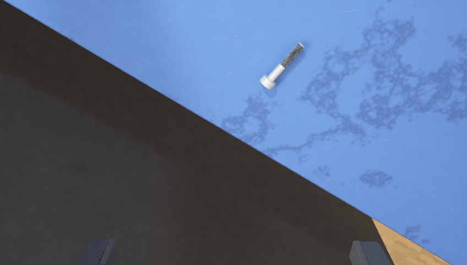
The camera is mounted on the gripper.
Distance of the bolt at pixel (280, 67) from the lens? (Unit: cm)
24.4 centimetres
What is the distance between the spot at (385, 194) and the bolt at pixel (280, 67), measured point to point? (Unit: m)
0.168 metres
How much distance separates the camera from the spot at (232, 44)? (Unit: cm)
24.4 centimetres
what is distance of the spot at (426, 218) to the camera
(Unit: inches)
12.9 inches
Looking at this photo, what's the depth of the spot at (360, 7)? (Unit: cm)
23.0 centimetres
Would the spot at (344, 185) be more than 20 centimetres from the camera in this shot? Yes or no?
yes
